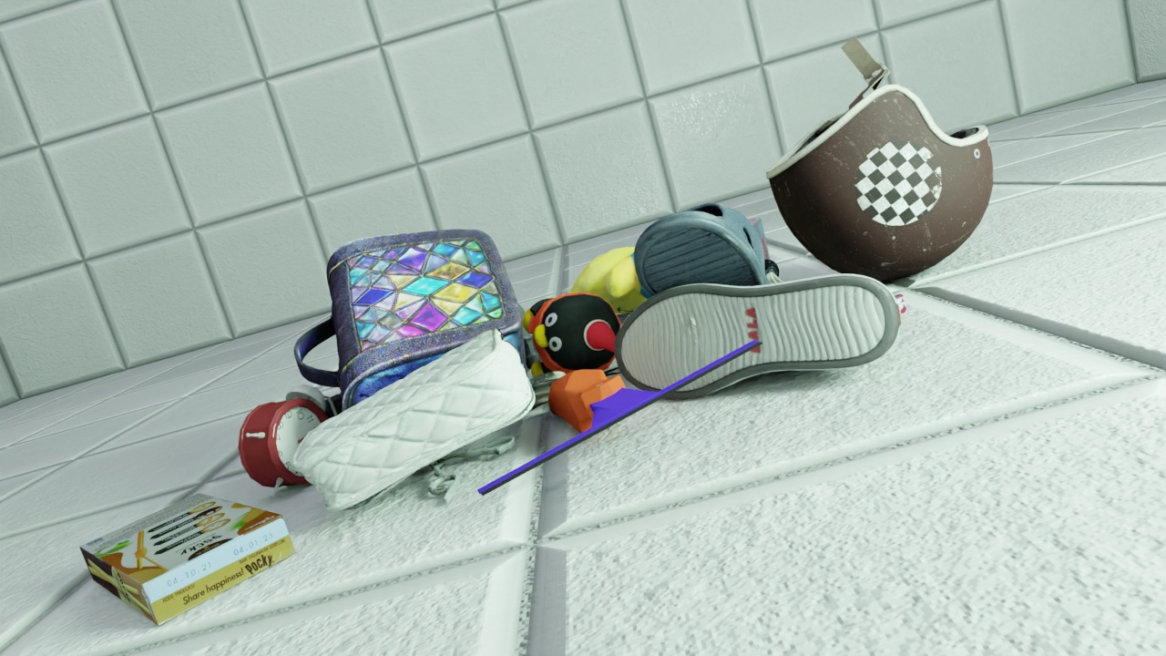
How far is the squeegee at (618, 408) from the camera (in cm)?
71.0
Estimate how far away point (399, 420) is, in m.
0.663
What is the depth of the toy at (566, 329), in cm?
88.5
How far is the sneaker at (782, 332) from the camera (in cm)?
74.1
